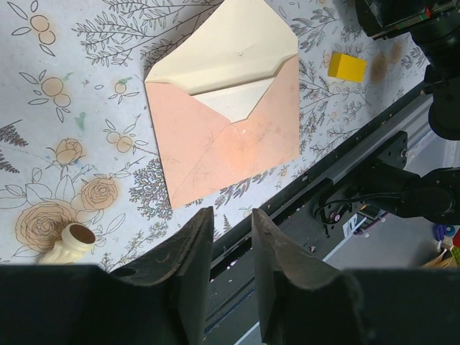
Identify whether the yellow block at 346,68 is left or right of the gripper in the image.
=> Right.
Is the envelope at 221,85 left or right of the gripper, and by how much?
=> 1.0 cm to the left.
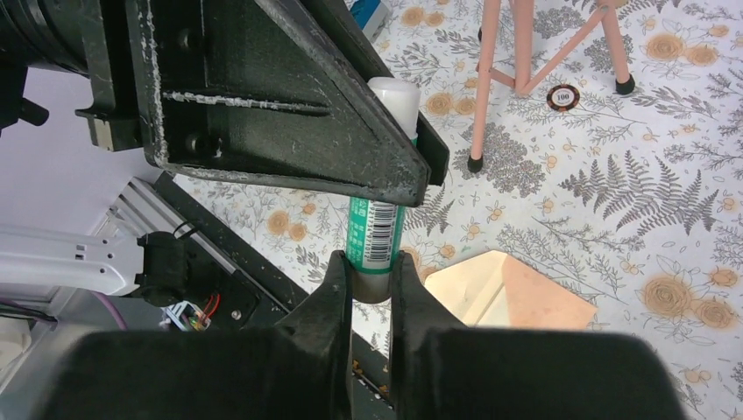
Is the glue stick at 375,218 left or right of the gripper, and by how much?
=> 0.1 cm to the right.
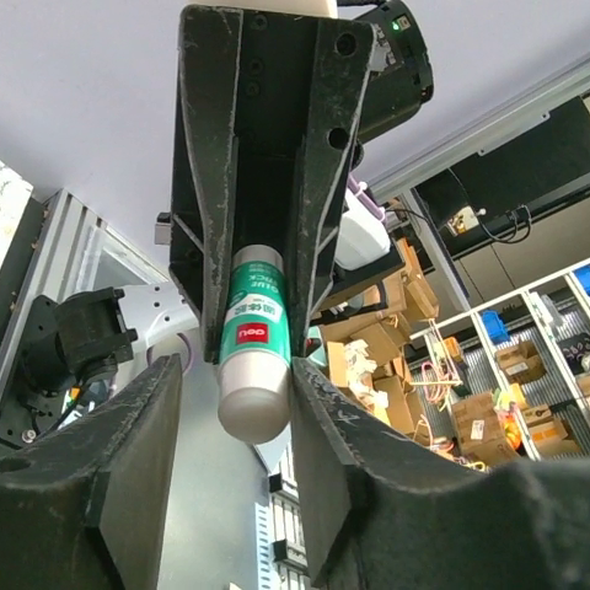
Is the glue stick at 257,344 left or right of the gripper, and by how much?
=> 0.7 cm to the right.
